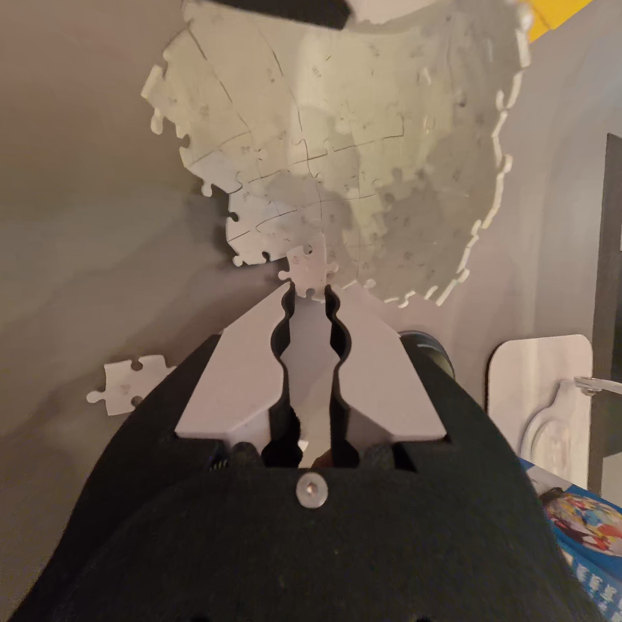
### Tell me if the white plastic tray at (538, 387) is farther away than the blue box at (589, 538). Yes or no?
Yes.

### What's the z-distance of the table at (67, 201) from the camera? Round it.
13 cm.

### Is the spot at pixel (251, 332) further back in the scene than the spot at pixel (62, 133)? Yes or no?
No.

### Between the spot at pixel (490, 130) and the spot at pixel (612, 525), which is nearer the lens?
The spot at pixel (490, 130).

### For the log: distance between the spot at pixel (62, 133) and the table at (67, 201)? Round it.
3 cm.

